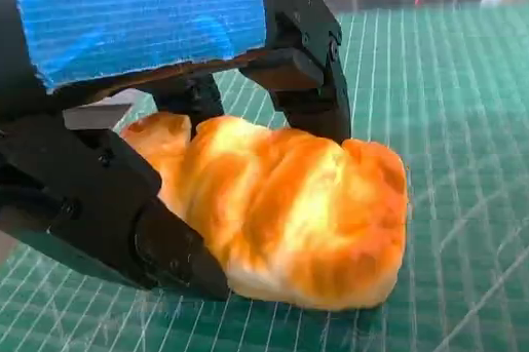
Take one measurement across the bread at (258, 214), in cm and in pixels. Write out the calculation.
True size ≈ 5.6 cm
Edges: (244, 295), (274, 130)
Size in the image = √((274 - 244)² + (295 - 130)²) = 168 px
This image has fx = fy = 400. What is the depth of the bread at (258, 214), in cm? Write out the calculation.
Distance from the camera = focal length × true size / size in the image = 400 × 5.6 / 168 = 13.3 cm
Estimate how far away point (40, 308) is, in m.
0.167
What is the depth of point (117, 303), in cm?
16.2
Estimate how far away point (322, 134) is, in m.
0.141
